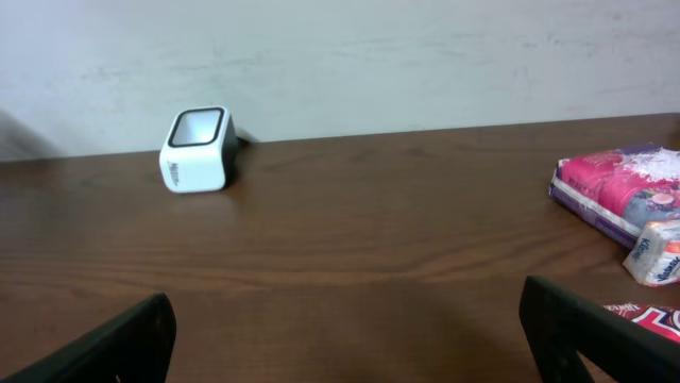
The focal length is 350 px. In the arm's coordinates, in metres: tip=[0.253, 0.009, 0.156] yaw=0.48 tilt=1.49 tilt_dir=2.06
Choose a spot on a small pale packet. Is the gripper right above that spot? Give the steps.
Small pale packet: at (652, 261)
Where the gripper would land: below the image
Offset right in the image ~ 0.247 m
Offset up in the image ~ 0.150 m
Image right, in the arm's axes = (cos(yaw), sin(yaw)) = (cos(0.48), sin(0.48)) = (0.887, 0.462)
Image up, in the arm's axes = (-sin(yaw), cos(yaw)) = (-0.462, 0.887)
Move = offset right * image right + offset up * image up = 0.247 * (0.887, 0.462) + 0.150 * (-0.462, 0.887) = (0.150, 0.247) m
Target = tip + move = (0.253, 0.009) + (0.150, 0.247) = (0.403, 0.256) m
Length of the move = sqrt(0.150**2 + 0.247**2) = 0.289 m
Lined up (within 0.02 m)? 0.289 >= 0.02, so no
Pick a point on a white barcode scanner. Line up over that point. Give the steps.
White barcode scanner: at (202, 143)
Where the gripper would land: below the image
Offset right in the image ~ -0.196 m
Offset up in the image ~ 0.379 m
Image right, in the arm's axes = (cos(yaw), sin(yaw)) = (cos(0.48), sin(0.48)) = (0.887, 0.462)
Image up, in the arm's axes = (-sin(yaw), cos(yaw)) = (-0.462, 0.887)
Move = offset right * image right + offset up * image up = -0.196 * (0.887, 0.462) + 0.379 * (-0.462, 0.887) = (-0.349, 0.246) m
Target = tip + move = (0.253, 0.009) + (-0.349, 0.246) = (-0.096, 0.255) m
Length of the move = sqrt((-0.349)**2 + 0.246**2) = 0.427 m
Lined up to begin with (within 0.02 m)? 0.427 >= 0.02, so no
